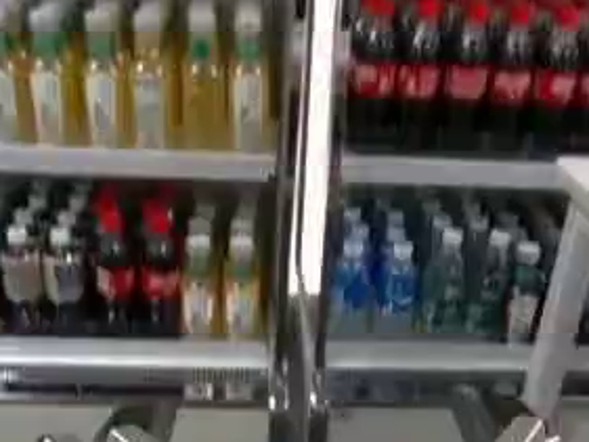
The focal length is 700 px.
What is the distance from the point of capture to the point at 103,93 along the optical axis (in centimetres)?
102.8

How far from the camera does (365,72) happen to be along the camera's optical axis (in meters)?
1.03

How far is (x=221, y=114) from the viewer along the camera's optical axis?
105.4cm

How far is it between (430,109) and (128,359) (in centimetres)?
62.3

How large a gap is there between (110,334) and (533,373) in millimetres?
686

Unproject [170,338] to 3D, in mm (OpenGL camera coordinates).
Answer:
(-209, -199, -1170)

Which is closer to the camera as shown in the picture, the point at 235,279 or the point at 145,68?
the point at 145,68

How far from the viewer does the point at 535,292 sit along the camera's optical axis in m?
1.17

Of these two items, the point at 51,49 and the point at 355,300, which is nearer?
the point at 51,49

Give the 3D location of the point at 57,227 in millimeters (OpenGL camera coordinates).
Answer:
(-387, -11, -1138)

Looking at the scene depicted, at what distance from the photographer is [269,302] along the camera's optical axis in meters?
1.17

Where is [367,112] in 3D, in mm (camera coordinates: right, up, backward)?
(113, 165, -1073)

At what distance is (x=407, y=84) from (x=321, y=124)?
0.608ft

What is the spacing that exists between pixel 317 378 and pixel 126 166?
44.2cm

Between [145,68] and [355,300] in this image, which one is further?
[355,300]

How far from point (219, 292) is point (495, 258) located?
46.6cm

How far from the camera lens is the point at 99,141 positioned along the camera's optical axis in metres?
1.05

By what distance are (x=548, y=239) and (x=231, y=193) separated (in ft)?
1.87

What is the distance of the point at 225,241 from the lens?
1.18m

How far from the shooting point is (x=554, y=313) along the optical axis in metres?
0.99

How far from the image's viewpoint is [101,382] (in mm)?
1128
